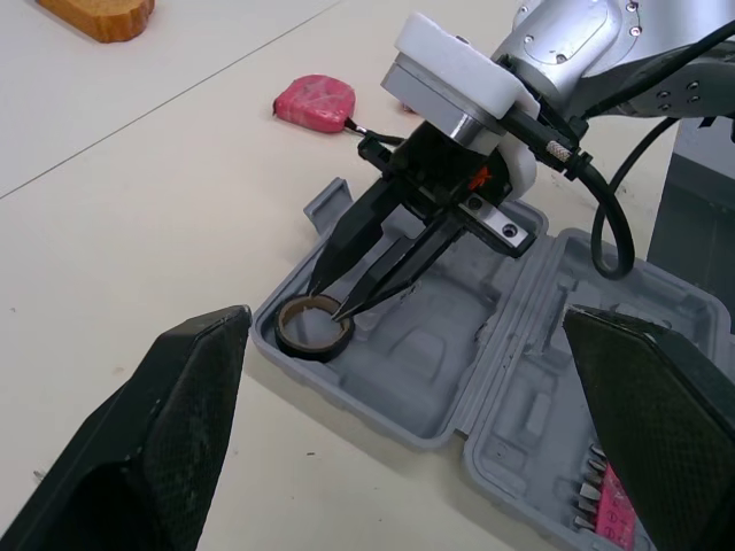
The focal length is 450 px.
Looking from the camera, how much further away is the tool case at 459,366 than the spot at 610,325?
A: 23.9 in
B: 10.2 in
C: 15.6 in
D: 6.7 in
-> D
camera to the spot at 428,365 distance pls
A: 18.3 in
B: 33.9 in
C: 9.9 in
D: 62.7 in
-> C
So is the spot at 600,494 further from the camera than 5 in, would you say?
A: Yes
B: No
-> A
